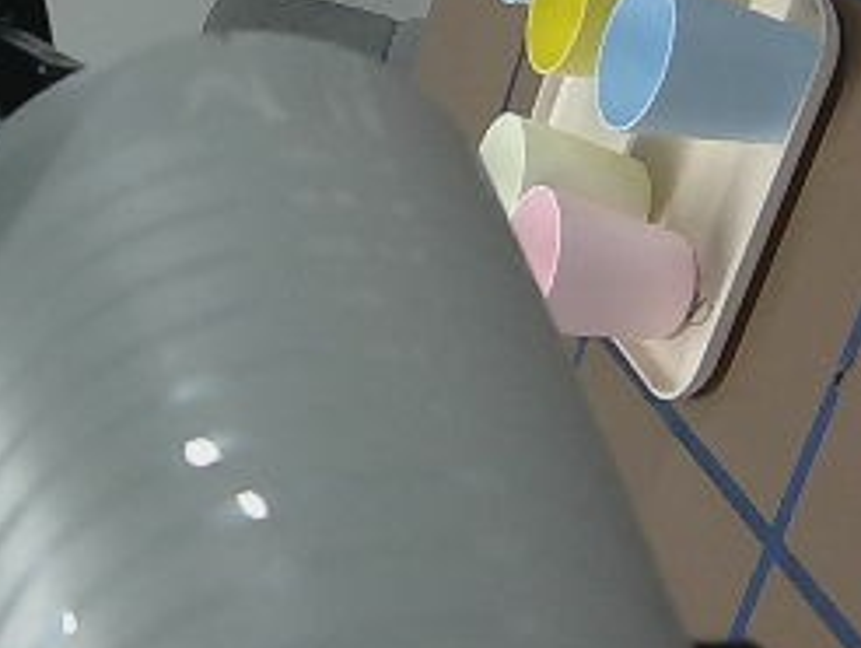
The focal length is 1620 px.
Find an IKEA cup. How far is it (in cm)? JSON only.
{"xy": [698, 61], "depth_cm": 74.3}
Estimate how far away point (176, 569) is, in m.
0.120
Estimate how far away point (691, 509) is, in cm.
79.6
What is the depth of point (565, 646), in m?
0.118
